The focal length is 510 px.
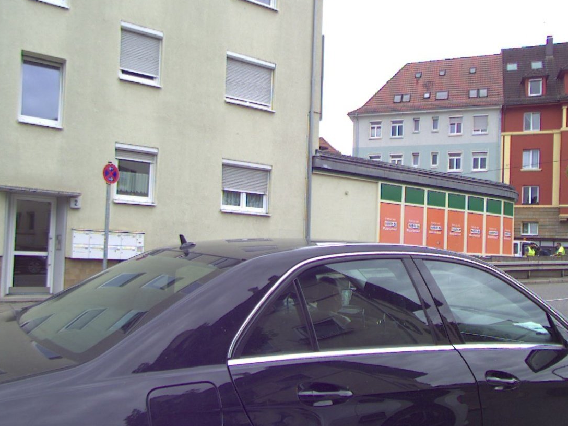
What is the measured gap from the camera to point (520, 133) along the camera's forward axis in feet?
161

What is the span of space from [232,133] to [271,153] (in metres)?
1.41

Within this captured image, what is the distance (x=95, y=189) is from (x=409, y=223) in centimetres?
1097

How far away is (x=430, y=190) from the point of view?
1912 centimetres

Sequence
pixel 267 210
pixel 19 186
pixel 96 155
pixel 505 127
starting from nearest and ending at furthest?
pixel 19 186 < pixel 96 155 < pixel 267 210 < pixel 505 127

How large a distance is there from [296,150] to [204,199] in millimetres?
3425

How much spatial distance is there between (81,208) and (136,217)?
1345mm

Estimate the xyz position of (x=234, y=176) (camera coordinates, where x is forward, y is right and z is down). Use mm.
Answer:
(14466, -1405, -977)

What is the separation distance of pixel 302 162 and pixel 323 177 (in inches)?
40.5

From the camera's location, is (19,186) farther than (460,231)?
No

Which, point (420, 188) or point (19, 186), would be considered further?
point (420, 188)

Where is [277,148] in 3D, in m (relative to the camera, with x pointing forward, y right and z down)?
(15.24, -0.18, -1.84)

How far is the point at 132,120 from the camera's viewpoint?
12691 mm

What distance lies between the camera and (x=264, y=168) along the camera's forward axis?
15124 mm

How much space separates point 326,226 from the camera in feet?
53.5

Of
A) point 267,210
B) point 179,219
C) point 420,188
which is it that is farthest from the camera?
point 420,188

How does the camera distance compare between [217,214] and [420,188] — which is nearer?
[217,214]

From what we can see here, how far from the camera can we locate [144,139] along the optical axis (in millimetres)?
12884

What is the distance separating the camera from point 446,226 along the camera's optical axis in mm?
19591

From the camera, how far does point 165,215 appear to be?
13.2 m

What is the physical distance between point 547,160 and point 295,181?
4040 cm

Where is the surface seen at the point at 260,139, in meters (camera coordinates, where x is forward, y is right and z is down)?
(14.87, -0.69, -2.04)

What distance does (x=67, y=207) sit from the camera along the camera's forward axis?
11.7 metres
